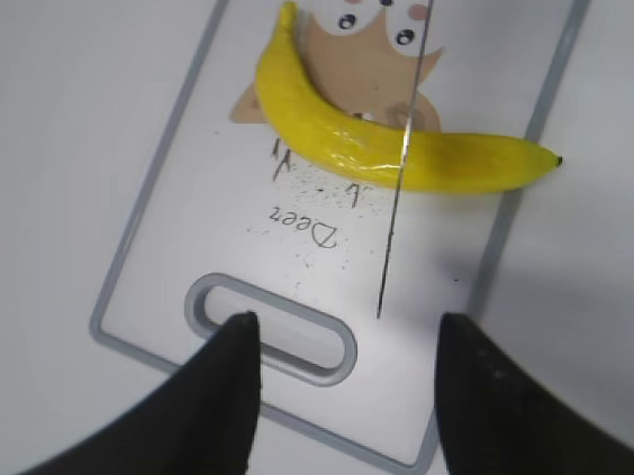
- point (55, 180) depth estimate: 0.384 metres
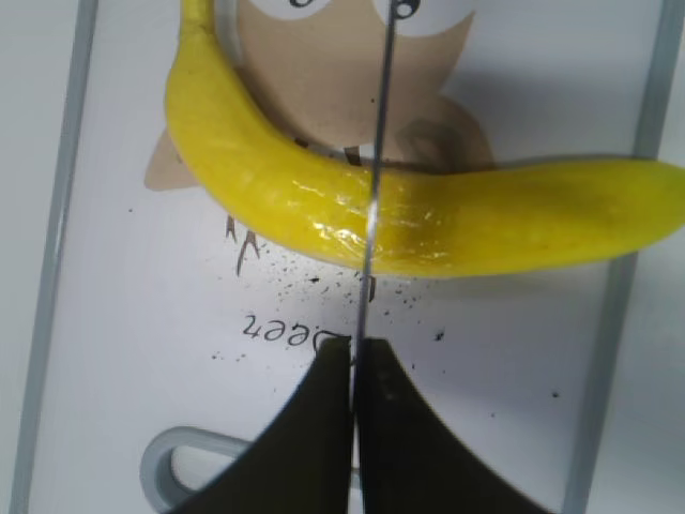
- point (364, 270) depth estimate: 0.171 metres
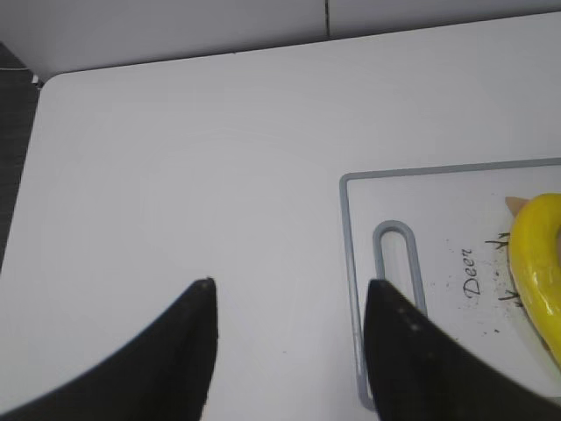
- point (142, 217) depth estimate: 0.481 metres
